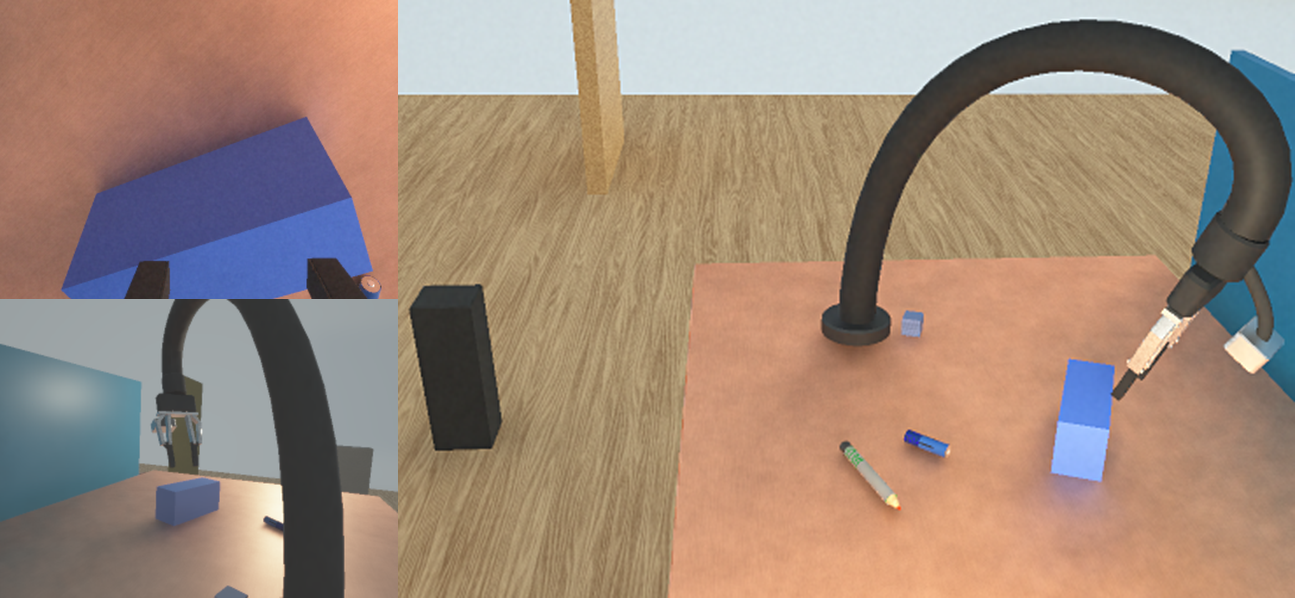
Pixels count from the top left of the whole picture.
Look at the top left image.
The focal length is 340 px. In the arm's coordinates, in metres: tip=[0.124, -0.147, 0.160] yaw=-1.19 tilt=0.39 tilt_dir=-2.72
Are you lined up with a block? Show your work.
Block: at (220, 228)
Spot straight below the gripper: (220, 127)
Error right in the picture ≈ -0.003 m
Error up in the picture ≈ -0.016 m
Picture right, in the arm's axes = (cos(yaw), sin(yaw)) = (cos(-1.19), sin(-1.19)) = (0.372, -0.928)
Picture up, in the arm's axes = (-sin(yaw), cos(yaw)) = (0.928, 0.372)
Move = error right × picture right + error up × picture up = -0.003 × (0.372, -0.928) + (-0.016) × (0.928, 0.372) = (-0.016, -0.003) m
Target = tip + move = (0.124, -0.147) + (-0.016, -0.003) = (0.108, -0.150) m
Length of the move = √((-0.016)² + (-0.003)²) = 0.016 m
Lined up (within 0.02 m)? 0.016 < 0.02, so yes
